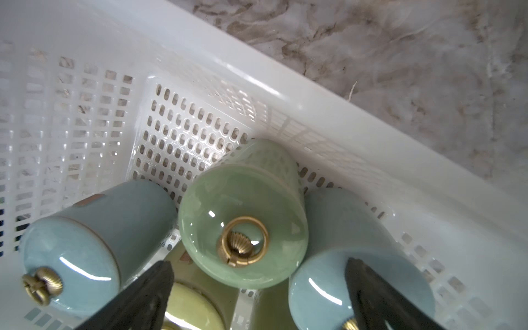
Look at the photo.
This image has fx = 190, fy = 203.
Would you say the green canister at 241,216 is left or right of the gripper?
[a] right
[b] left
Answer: [b]
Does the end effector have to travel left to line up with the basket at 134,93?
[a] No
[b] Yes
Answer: [b]
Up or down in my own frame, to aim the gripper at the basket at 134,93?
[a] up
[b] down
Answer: [a]
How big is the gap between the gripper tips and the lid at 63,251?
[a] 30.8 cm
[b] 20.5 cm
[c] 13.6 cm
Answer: [c]
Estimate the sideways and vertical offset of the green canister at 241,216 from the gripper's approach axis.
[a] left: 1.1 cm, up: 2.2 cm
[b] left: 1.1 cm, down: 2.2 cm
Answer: [a]
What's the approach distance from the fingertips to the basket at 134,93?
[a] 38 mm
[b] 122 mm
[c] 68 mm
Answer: [b]
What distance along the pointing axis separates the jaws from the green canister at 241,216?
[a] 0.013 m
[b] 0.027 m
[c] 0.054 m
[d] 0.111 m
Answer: [a]
